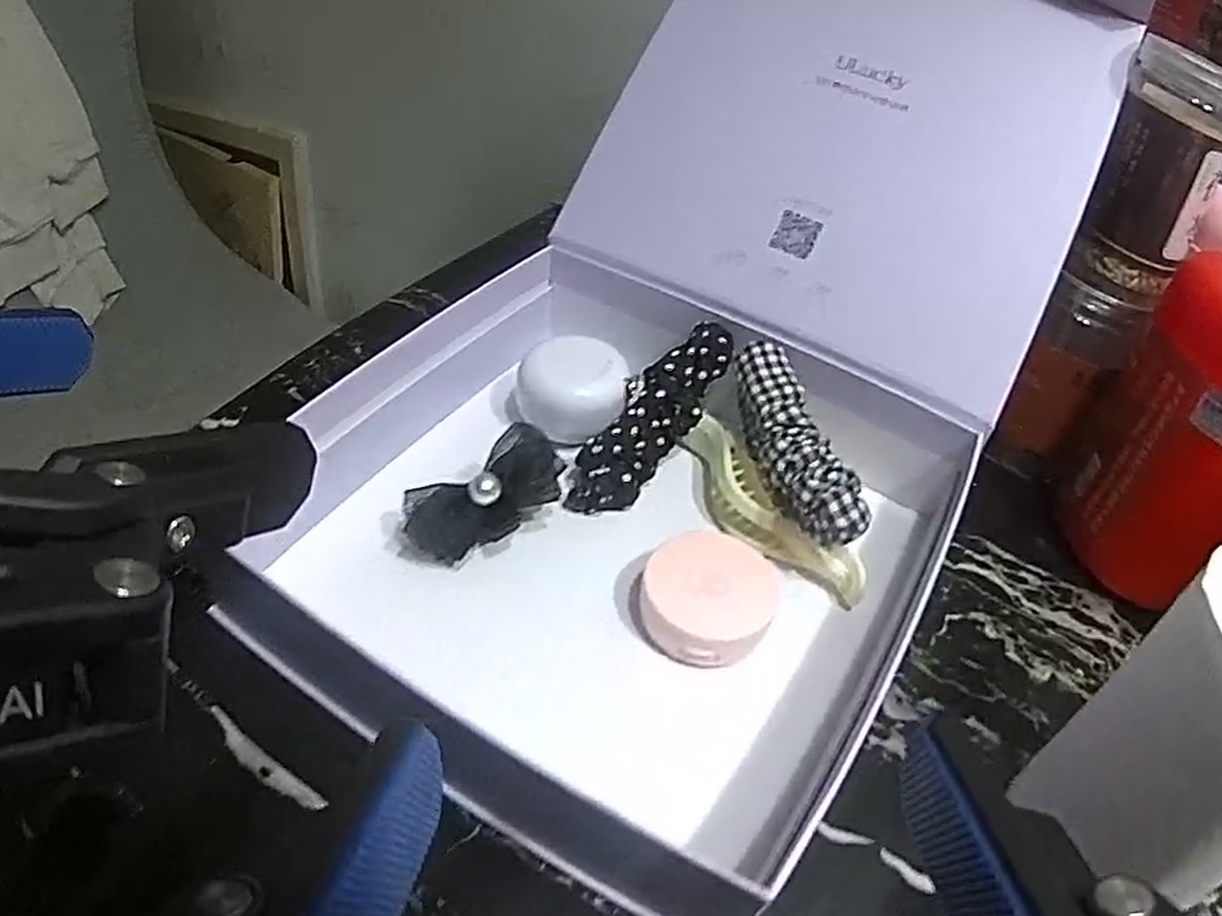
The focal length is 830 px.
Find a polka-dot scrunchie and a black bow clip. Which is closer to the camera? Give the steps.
Polka-dot scrunchie: at (621, 459), depth ≈ 33.7 cm
Black bow clip: at (448, 520), depth ≈ 29.5 cm
Comparison: 29.5 < 33.7
Closer to the camera: black bow clip
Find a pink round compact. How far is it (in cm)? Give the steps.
Pixel: (711, 592)
Opposite edges: (642, 568), (767, 630)
Apparent size = √((767 − 642)² + (630 − 568)²) = 140 px
Physical size ≈ 4.9 cm
Depth = focal length × physical size / apparent size = 830 × 4.9 / 140 = 29.1 cm
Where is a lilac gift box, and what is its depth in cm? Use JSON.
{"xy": [846, 154], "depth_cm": 33.9}
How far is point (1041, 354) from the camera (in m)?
0.36
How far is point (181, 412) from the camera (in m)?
0.73
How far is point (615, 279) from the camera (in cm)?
37.5
